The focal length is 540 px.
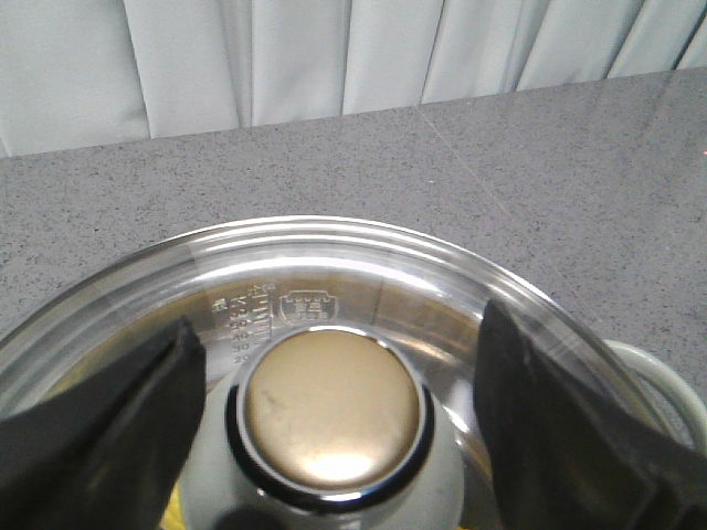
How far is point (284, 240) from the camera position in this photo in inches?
9.04

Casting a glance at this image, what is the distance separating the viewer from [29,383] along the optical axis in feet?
0.581

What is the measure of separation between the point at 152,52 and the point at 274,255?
0.975ft

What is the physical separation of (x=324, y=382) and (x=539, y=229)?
38.4cm

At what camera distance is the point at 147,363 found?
9.0cm

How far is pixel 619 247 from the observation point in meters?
0.455

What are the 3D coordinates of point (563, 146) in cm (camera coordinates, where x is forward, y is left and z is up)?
(56.2, -21.6, 9.7)

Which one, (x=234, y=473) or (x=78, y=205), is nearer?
(x=234, y=473)

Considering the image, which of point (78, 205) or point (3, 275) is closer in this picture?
point (3, 275)

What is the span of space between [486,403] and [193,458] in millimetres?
68

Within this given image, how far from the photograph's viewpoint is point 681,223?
0.487 metres

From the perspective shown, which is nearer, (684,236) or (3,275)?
(3,275)

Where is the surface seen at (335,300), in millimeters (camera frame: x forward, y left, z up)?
(230, 8, -26)

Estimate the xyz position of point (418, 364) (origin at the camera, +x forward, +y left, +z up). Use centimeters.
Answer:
(22.7, -2.7, -5.2)

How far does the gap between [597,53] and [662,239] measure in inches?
11.25

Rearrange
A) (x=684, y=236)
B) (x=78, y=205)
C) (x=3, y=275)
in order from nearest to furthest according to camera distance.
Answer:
(x=3, y=275), (x=78, y=205), (x=684, y=236)

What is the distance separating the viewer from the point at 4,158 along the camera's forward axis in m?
0.460

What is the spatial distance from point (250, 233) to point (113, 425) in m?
0.152

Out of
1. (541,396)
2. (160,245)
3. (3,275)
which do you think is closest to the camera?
(541,396)

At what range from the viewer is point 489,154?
53.9 cm

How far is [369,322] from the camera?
23.1 centimetres

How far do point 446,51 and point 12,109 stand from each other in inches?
15.74

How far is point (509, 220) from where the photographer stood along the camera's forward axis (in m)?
0.469
